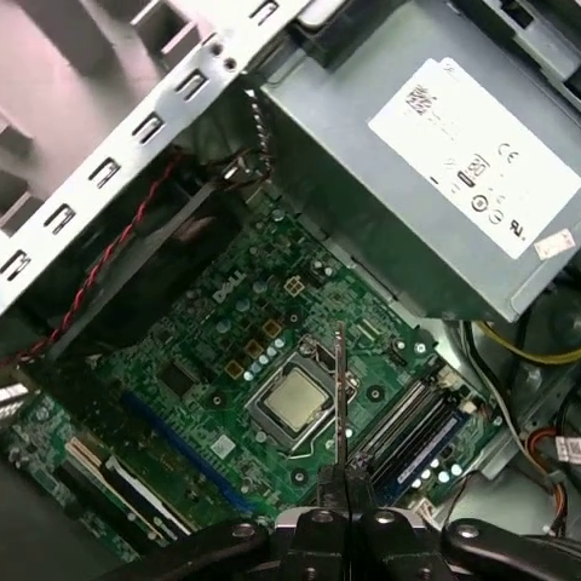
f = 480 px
If a robot told to pick up whichever of the CPU socket or the blue strip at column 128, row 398 is on the left grabbed the wrong one, which did it grab? The CPU socket
In a vertically flipped version of this photo, is the blue strip on the right or left? Left
